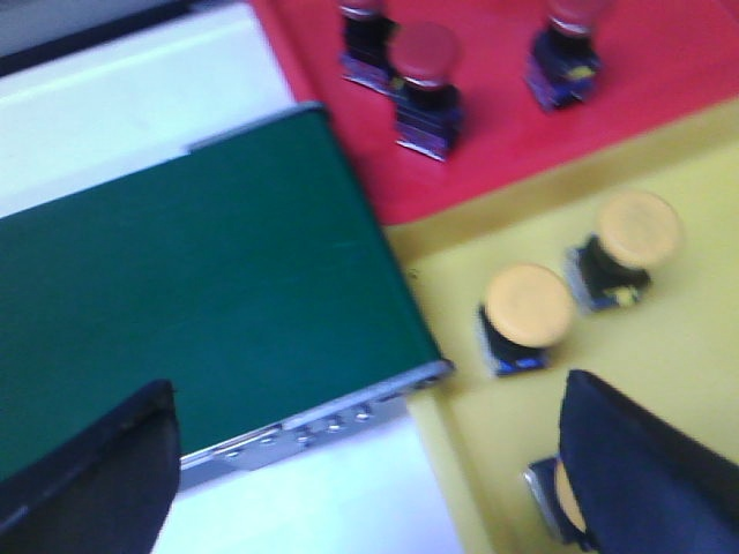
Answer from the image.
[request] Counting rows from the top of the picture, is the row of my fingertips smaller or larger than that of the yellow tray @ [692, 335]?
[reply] The row number is larger for the fingertips.
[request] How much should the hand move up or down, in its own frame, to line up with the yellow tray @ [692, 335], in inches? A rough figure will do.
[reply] Move the gripper 3in down.
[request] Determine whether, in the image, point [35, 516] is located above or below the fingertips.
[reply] Point [35, 516] appears below the fingertips in the image.
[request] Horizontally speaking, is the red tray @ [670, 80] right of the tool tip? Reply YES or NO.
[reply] YES.
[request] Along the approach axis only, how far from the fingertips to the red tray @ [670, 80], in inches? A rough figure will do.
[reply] Something like 12in.
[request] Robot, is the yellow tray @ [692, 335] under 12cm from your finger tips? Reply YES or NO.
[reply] NO.
